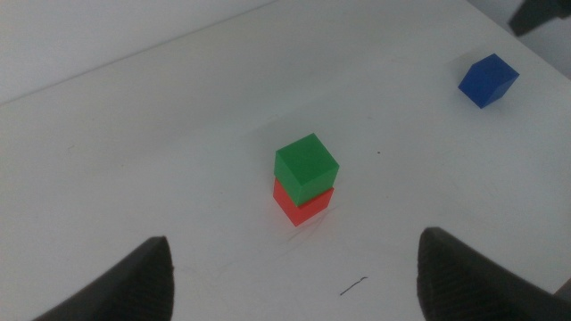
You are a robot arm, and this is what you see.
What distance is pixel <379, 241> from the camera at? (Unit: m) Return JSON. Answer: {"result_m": 0.492}
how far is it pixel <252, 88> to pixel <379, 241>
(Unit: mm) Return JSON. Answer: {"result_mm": 298}
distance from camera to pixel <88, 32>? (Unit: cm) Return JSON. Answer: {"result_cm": 55.9}
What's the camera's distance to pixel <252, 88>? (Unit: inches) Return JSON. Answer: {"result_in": 24.5}
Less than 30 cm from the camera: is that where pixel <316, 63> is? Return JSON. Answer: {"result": false}
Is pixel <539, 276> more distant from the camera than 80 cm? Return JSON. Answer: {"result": false}
